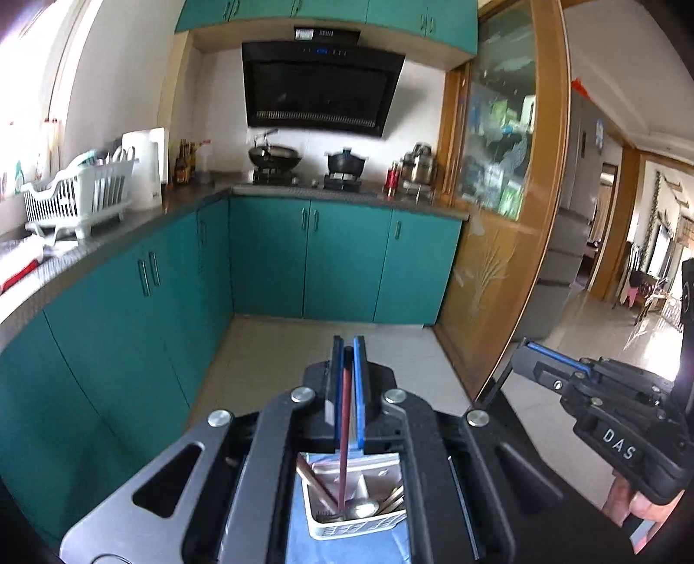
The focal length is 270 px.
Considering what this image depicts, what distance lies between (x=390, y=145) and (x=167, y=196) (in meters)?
1.384

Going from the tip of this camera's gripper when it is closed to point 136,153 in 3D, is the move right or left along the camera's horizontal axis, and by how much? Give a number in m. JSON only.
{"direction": "left", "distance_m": 0.608}

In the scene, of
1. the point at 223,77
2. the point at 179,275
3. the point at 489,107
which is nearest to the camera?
the point at 179,275

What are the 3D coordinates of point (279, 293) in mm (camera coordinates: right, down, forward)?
(-376, 99, 1449)

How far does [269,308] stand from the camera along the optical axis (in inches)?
58.44

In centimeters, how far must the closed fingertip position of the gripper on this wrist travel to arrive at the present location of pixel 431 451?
8.1

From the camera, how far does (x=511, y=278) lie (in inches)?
38.38

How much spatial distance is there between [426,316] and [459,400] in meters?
0.599

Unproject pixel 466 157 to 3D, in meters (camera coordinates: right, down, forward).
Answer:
(0.721, -0.718, 1.392)

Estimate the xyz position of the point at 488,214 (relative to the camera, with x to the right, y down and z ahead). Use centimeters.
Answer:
(70.8, -30.4, 118.0)

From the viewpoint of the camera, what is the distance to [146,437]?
485mm

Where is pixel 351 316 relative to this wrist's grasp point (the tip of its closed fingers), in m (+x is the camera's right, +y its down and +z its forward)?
(0.026, 0.201, 1.422)

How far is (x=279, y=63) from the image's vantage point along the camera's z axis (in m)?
1.083

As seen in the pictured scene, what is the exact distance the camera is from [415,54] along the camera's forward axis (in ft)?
4.038

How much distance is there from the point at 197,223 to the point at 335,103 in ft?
3.539

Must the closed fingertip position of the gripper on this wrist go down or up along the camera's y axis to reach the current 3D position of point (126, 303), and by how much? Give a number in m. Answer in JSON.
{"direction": "down", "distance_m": 0.034}

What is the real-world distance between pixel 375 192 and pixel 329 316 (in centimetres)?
75.3

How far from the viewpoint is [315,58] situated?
1.059 metres

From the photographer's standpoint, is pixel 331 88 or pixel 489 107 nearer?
pixel 489 107

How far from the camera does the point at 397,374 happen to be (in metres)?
1.266

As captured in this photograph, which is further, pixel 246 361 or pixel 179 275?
pixel 246 361

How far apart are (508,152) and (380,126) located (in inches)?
32.54

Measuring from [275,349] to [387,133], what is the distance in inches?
58.88

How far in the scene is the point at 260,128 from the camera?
4.827 ft

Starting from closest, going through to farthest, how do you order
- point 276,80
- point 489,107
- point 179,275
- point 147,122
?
point 179,275 → point 147,122 → point 489,107 → point 276,80

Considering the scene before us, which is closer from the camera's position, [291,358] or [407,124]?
[291,358]

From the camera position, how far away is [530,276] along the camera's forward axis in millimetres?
856
